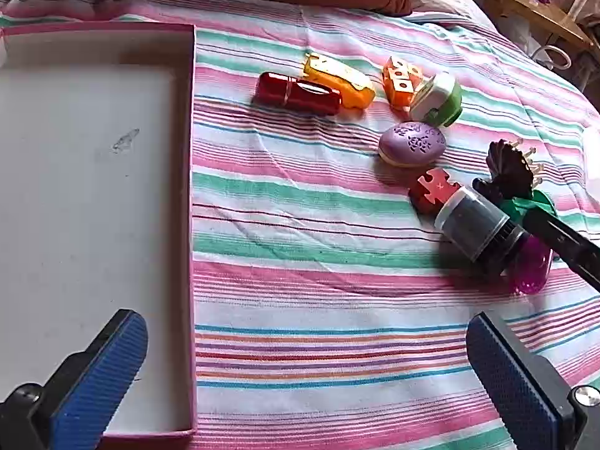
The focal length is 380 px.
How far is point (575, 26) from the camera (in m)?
1.013
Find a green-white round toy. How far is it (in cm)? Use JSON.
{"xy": [441, 101], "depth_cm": 32.8}
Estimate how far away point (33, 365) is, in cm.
14.8
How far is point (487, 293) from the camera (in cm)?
26.7
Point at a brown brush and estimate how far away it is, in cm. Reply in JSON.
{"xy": [512, 163], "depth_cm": 30.5}
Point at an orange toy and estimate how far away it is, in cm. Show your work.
Pixel: (341, 79)
Opposite edges: (304, 62), (371, 101)
Apparent size = √((371 - 304)² + (101 - 62)²) = 78 px
Actual size ≈ 7.0 cm
Distance = focal length × actual size / apparent size = 380 × 7.0 / 78 = 34.1 cm
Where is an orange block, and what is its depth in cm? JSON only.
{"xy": [400, 82], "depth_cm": 36.5}
